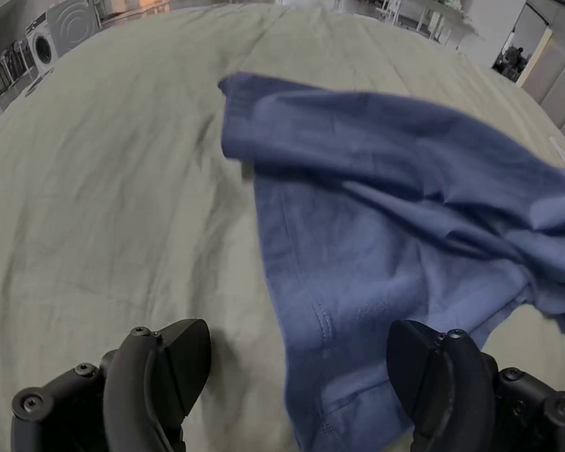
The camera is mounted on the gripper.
- viewer distance to the spot at (355,390): 104 mm
- the spot at (371,124) distance to camera: 175 mm
- distance from the spot at (320,27) to the spot at (418,195): 441 mm
- farther target (the spot at (226,400), the spot at (300,254)): the spot at (300,254)
- camera-nearest of the spot at (418,195) and the spot at (320,27): the spot at (418,195)
- distance camera to the spot at (497,220): 131 mm
- estimated 3D distance, the spot at (371,124) to the spot at (300,254): 129 mm
